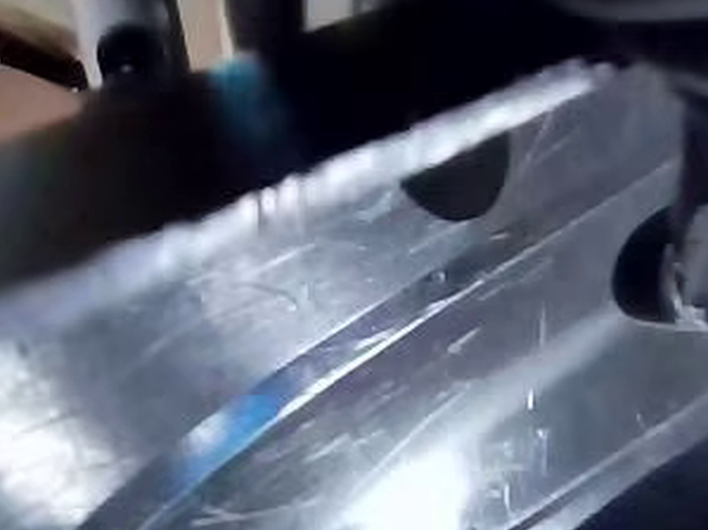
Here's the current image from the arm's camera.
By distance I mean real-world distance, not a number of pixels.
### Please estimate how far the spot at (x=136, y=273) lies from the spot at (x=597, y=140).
My estimate is 12.3 cm.

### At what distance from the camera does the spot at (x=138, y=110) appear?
Close to 7.8 cm.

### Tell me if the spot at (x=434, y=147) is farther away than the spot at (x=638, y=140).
nope

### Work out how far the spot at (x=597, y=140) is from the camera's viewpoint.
Depth: 16.7 cm.

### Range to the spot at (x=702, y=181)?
The camera is 8.4 cm from the spot at (x=702, y=181).

